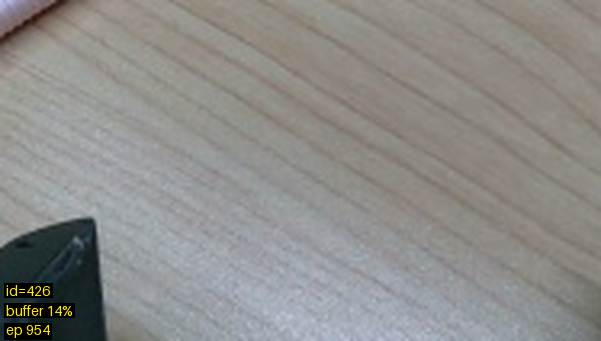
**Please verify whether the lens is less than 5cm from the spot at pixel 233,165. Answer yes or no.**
no

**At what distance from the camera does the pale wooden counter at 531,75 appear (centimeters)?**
13.1cm

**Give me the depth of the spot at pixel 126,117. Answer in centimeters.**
12.7cm

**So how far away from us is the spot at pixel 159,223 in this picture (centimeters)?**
11.5cm

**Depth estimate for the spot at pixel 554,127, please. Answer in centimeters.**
12.4cm

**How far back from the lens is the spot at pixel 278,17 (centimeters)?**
13.9cm

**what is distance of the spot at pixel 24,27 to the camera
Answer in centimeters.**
14.0cm

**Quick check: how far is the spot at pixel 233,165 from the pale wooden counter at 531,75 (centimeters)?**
5.8cm

